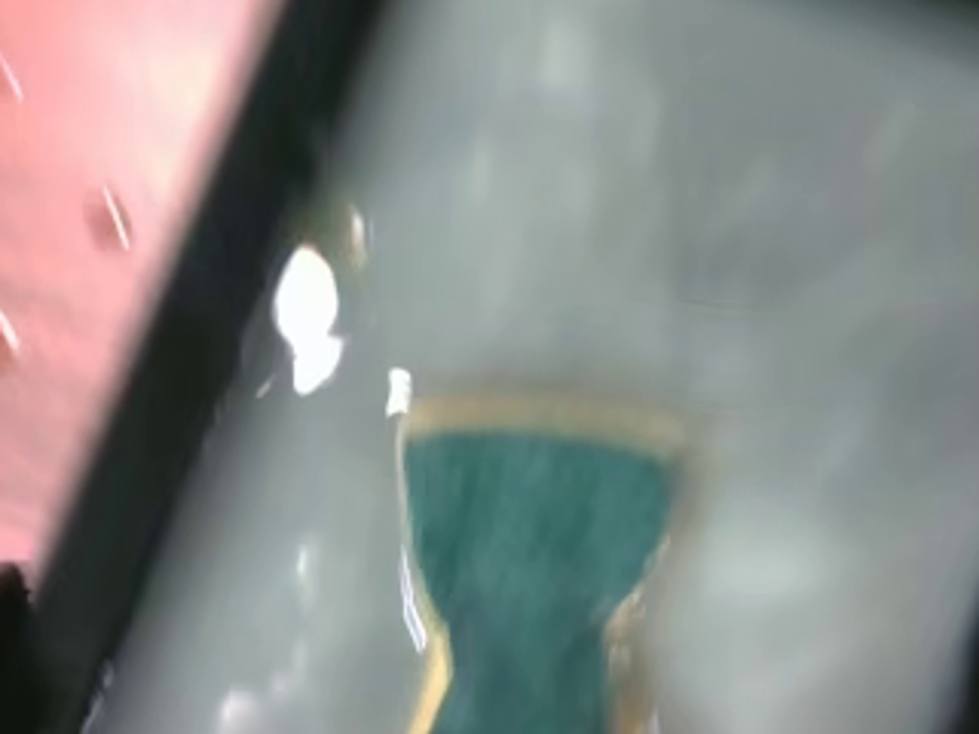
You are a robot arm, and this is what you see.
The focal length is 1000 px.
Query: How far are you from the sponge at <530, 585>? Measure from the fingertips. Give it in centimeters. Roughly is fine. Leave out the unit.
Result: 13
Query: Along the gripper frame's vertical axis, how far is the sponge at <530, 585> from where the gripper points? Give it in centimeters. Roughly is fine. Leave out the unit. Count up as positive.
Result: -9
